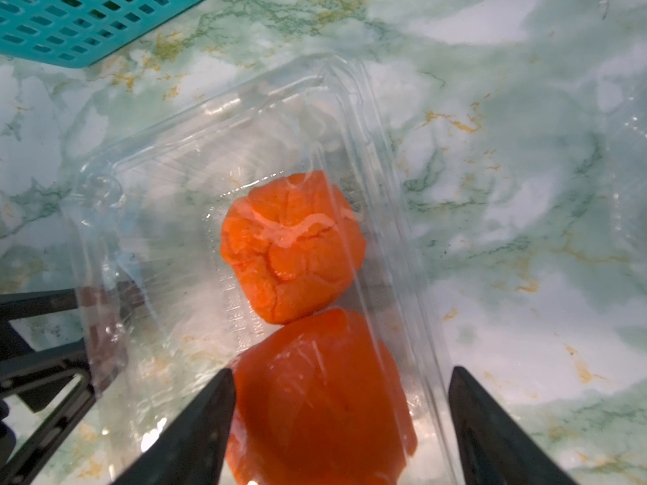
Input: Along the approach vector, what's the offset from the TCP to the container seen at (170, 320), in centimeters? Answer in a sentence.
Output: The container seen at (170, 320) lies ahead of the gripper tips, along the gripper axis, by 7.5 cm.
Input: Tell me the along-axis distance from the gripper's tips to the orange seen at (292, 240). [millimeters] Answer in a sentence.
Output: The orange seen at (292, 240) lies ahead of the gripper tips, along the gripper axis, by 45 mm.
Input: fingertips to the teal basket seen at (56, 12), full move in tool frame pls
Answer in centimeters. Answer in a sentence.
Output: The hand-frame displacement from the fingertips to the teal basket seen at (56, 12) is 15.3 cm left, 11.0 cm up and 12.5 cm forward.
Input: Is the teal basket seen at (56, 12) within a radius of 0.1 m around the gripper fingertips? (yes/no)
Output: no
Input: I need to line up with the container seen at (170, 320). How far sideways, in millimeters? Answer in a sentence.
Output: For the fingers to line up with the container seen at (170, 320), the hand should shift 104 mm left.
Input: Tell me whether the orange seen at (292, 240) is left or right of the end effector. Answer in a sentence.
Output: The lateral correction needed for the orange seen at (292, 240) is to the left.
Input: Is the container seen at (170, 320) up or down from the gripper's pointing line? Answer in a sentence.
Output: To aim directly at the container seen at (170, 320), the end effector must shift, in its own frame, down.
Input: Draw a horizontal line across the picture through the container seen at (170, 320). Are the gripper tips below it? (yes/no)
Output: Yes.
